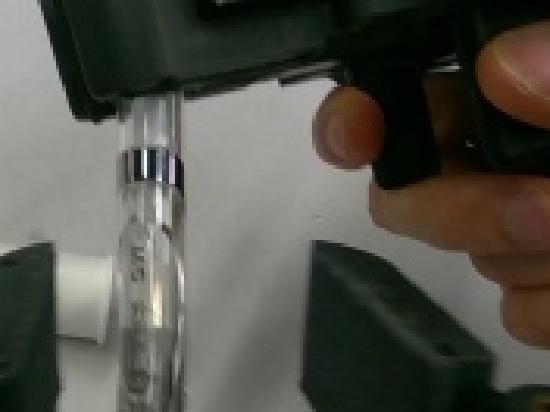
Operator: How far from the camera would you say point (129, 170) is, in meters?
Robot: 0.100
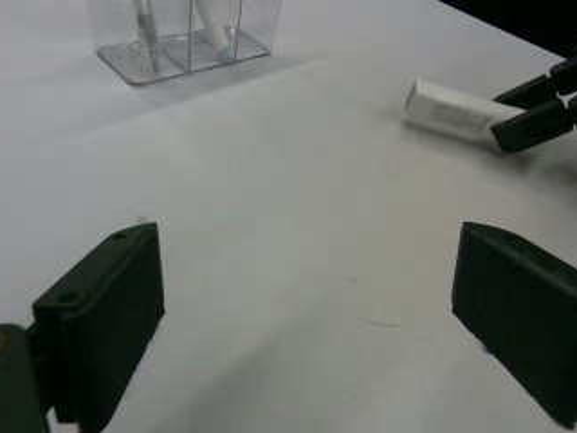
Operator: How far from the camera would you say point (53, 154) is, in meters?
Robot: 0.199
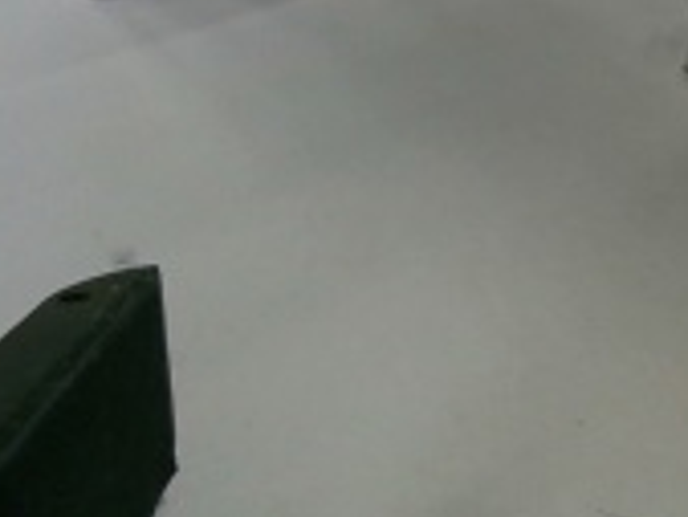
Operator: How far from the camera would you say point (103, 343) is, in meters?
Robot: 0.086
